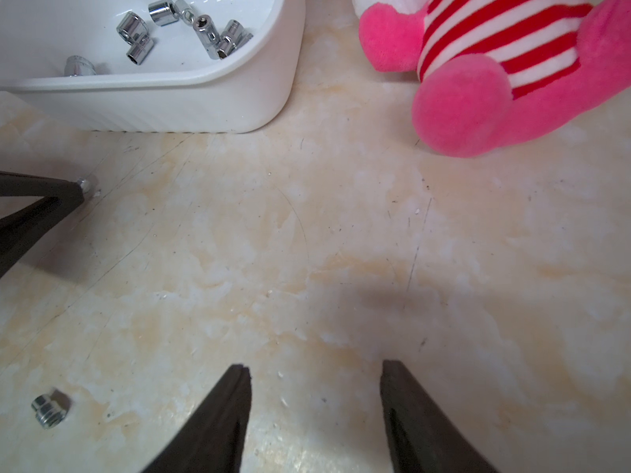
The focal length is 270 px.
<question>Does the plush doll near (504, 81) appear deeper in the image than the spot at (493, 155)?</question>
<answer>No</answer>
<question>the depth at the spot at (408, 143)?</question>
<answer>187 millimetres</answer>
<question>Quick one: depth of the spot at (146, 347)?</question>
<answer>175 millimetres</answer>
